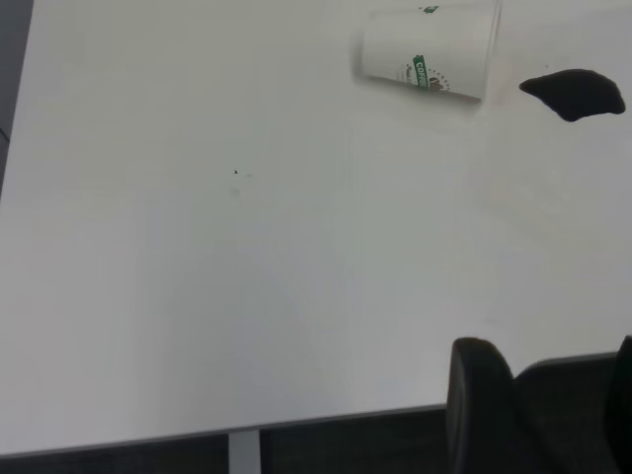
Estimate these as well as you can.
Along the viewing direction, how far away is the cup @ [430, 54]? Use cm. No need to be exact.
approximately 58 centimeters
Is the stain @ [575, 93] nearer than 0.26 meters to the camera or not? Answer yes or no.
no
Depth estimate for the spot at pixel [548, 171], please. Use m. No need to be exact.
approximately 0.56 meters
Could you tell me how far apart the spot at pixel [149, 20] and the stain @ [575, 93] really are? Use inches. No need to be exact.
approximately 18 inches
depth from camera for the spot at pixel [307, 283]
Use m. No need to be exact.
approximately 0.52 meters
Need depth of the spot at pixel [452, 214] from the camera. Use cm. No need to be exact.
approximately 54 centimeters
